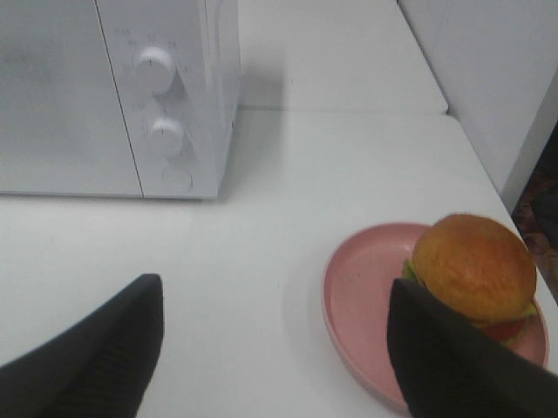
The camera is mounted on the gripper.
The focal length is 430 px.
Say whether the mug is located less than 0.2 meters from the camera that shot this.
not in this picture
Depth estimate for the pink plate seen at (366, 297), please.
0.435 meters
